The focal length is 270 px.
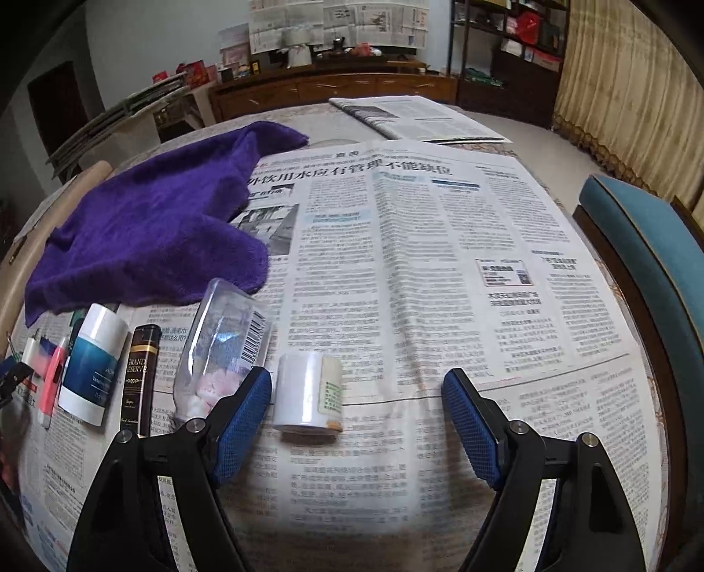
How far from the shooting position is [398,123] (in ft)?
1.02

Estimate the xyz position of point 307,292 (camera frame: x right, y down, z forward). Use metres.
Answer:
(-0.029, -0.005, 0.157)

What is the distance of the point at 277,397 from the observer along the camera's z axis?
0.10 metres

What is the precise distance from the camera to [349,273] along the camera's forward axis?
0.540 ft

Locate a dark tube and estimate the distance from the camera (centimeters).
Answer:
(140, 373), 11.7 centimeters

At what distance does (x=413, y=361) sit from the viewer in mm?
130

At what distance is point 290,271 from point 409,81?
2.07m

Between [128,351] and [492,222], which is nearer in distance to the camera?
[128,351]

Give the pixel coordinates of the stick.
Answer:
[94,363]

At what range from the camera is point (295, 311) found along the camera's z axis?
0.15 meters

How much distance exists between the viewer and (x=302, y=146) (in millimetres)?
285

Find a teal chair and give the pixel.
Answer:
(651, 247)

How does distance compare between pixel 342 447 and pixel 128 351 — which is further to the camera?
pixel 128 351

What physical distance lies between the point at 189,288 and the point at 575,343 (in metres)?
0.25

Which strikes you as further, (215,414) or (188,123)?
(188,123)

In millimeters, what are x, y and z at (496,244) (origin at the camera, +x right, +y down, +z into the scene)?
(101, -41, 176)

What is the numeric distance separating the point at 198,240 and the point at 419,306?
0.14m

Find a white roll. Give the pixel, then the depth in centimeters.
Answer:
[308,391], 9.8 centimeters

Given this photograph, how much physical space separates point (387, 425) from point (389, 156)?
242mm

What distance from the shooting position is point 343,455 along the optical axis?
10.6 centimetres

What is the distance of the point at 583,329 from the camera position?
133mm
